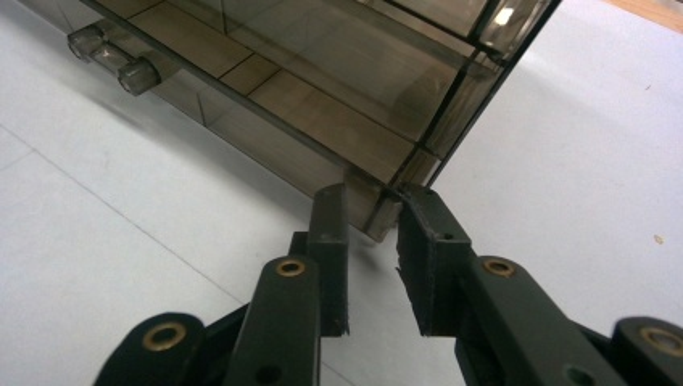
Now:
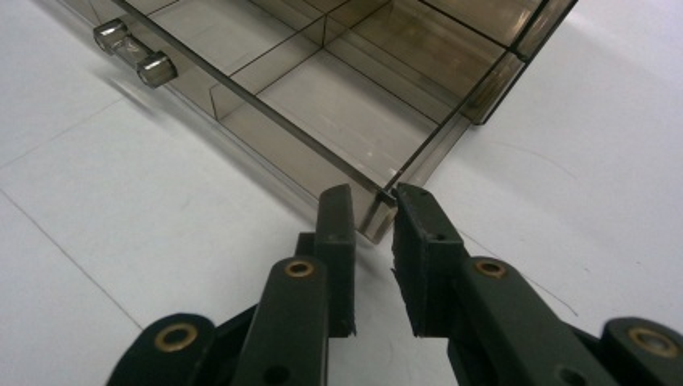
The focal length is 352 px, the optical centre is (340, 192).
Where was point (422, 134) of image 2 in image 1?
hidden
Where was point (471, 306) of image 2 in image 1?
on the gripper
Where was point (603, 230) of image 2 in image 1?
hidden
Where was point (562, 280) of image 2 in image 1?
out of view
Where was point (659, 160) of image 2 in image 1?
[628, 240]
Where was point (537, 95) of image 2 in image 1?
[477, 166]
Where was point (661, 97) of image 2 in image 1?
[625, 149]
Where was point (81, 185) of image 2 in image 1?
out of view
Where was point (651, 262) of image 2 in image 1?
out of view
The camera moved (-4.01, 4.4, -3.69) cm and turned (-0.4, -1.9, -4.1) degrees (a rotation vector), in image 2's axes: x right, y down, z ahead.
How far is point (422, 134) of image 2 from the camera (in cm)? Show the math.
Same point in image 1: hidden, so can't triangulate
Depth by eye ≈ 15.8 cm
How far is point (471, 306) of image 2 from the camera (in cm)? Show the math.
Same point in image 1: it moves with the camera, so can't triangulate
Depth by eye ≈ 6.1 cm
